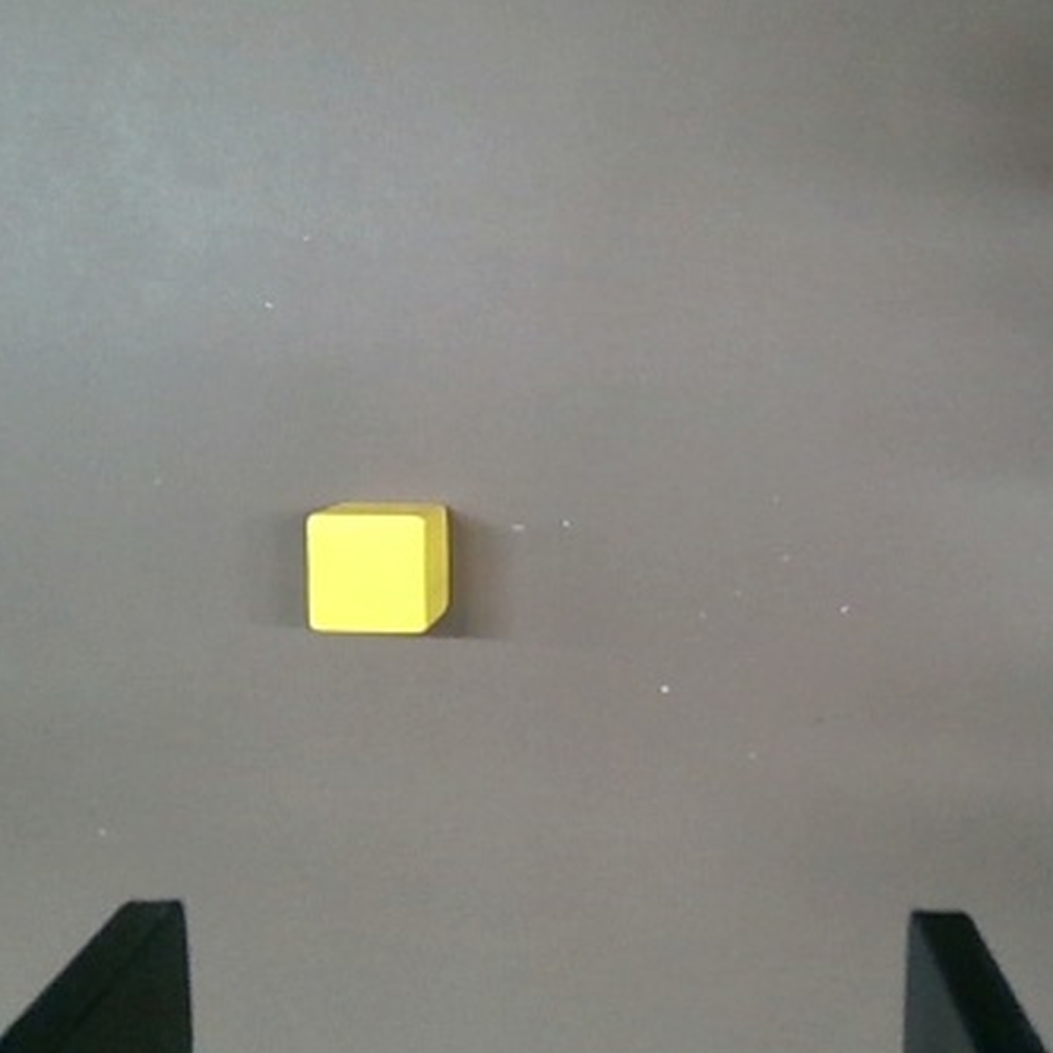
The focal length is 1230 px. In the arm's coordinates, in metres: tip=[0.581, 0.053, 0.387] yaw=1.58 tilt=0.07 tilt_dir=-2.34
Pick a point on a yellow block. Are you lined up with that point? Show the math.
Yellow block: at (374, 554)
Where the gripper would land: (653, 570)
Gap right in the picture ≈ -0.114 m
Gap up in the picture ≈ 0.013 m
Picture right, in the arm's axes = (cos(yaw), sin(yaw)) = (cos(1.58), sin(1.58)) = (-0.009, 1.000)
Picture up, in the arm's axes = (-sin(yaw), cos(yaw)) = (-1.000, -0.009)
Move = gap right · picture right + gap up · picture up = -0.114 · (-0.009, 1.000) + 0.013 · (-1.000, -0.009) = (-0.012, -0.114) m
New position = tip + move = (0.581, 0.053) + (-0.012, -0.114) = (0.569, -0.061) m
Distance to move = √((-0.012)² + (-0.114)²) = 0.115 m
Lined up (within 0.02 m)? 0.115 ≥ 0.02, so no
